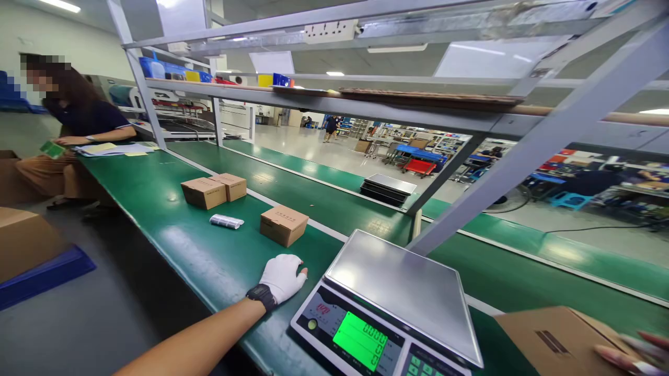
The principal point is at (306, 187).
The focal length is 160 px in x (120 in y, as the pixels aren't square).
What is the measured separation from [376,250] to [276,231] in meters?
0.29

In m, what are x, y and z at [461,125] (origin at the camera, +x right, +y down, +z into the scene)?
(0.306, -0.163, 0.324)

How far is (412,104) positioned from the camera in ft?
1.14

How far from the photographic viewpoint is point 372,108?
0.40 m

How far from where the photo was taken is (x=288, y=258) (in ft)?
1.45

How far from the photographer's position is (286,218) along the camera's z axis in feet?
1.69

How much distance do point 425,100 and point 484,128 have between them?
0.13 meters

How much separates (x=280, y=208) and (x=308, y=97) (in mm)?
461

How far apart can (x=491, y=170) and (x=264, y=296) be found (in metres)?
0.56

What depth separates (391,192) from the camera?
91.5 centimetres

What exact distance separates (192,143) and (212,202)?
1.47 metres

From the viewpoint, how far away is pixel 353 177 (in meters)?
6.15

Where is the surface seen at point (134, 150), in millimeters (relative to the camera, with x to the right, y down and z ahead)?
(-1144, -328, 1083)

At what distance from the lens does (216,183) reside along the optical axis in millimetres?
671

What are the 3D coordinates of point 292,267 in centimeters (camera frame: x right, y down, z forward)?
(-3.6, 26.9, 41.6)

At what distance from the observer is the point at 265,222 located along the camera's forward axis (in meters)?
0.52

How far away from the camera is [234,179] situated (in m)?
0.72
